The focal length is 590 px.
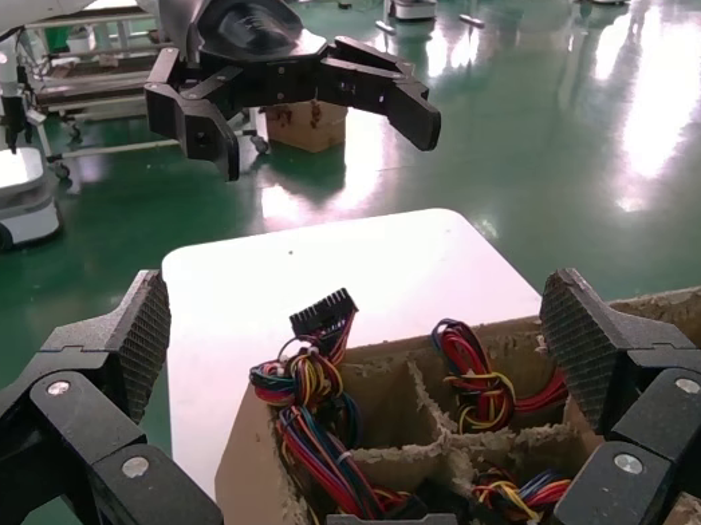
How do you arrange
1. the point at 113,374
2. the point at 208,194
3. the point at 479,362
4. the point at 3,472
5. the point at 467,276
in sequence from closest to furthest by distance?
the point at 3,472 → the point at 113,374 → the point at 479,362 → the point at 467,276 → the point at 208,194

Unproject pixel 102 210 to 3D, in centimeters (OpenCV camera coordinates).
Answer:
(-111.7, -23.2, 255.6)

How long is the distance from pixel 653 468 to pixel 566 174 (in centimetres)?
295.9

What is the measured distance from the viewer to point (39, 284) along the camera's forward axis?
2.100 metres

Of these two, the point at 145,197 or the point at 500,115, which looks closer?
the point at 145,197

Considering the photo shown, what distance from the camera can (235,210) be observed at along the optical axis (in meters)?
2.579

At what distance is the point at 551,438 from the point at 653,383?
318mm

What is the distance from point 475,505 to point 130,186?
271.5cm

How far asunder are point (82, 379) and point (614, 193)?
2.879 metres

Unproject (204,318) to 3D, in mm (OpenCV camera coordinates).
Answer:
(-223, 84, 875)

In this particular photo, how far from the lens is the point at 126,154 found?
307.1cm

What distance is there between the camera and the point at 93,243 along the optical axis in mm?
2348

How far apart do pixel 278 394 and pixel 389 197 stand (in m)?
2.352

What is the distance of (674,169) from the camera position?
2.869 m

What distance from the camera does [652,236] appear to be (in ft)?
7.859

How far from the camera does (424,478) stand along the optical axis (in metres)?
0.388

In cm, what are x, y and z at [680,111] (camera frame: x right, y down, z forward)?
(188.4, -86.7, 344.5)

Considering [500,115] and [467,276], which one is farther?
[500,115]

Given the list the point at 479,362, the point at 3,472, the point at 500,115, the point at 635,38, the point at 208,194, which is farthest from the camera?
the point at 635,38

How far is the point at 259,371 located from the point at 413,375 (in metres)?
0.117

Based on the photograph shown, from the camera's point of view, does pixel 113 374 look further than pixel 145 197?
No

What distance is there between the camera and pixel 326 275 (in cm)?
97.7

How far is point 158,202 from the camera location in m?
2.629
